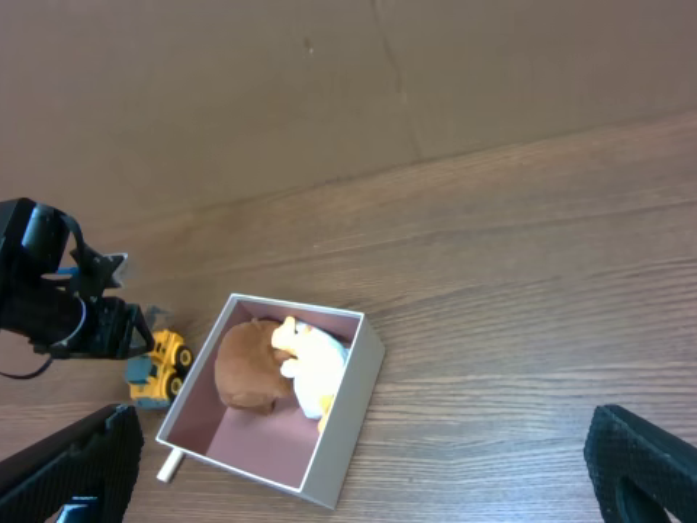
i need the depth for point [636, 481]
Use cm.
7.7 centimetres
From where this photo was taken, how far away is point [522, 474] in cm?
45.8 centimetres
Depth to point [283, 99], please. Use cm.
69.3 centimetres
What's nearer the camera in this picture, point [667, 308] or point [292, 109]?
point [667, 308]
